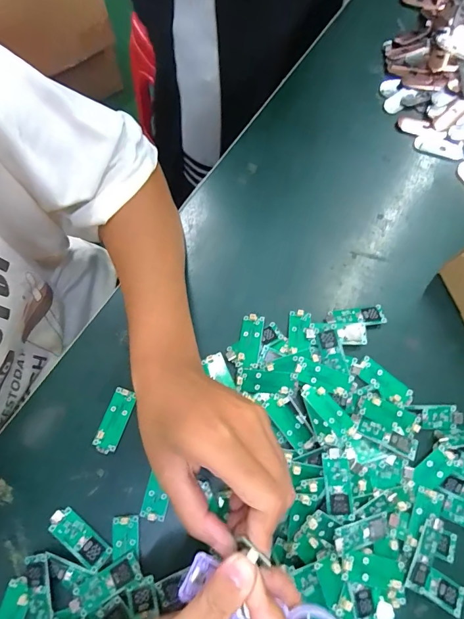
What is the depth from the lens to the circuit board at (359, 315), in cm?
33.8
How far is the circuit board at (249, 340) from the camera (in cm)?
33.1
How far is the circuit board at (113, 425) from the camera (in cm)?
31.3
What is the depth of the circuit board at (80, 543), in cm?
28.7
